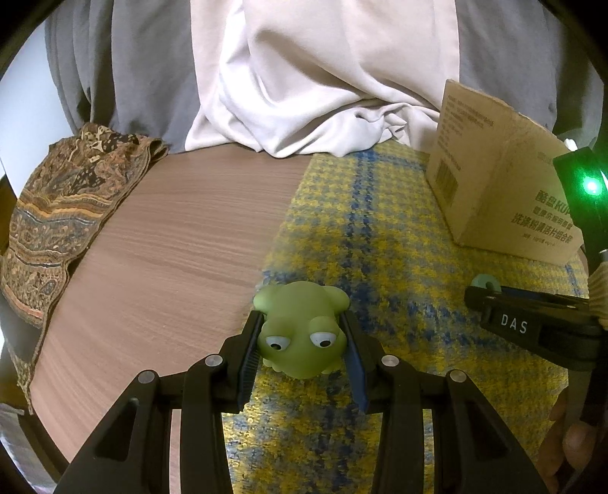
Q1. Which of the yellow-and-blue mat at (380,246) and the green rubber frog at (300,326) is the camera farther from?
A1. The yellow-and-blue mat.

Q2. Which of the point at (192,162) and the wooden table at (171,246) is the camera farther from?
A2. The point at (192,162).

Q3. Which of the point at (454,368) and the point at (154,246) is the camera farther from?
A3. The point at (154,246).

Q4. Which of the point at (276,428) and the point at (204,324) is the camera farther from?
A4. The point at (204,324).

